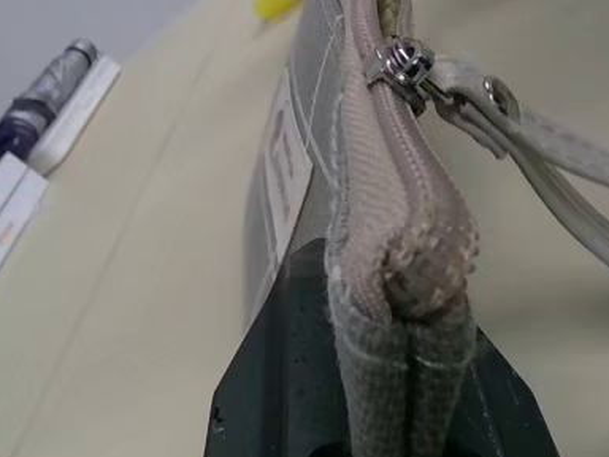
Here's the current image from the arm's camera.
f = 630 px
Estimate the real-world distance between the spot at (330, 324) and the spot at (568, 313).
8.1 centimeters
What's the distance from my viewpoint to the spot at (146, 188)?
40.1 centimeters
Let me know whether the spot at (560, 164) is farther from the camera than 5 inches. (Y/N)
N
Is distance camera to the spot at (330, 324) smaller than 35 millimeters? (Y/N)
N
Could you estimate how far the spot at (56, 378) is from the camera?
31.0 centimeters
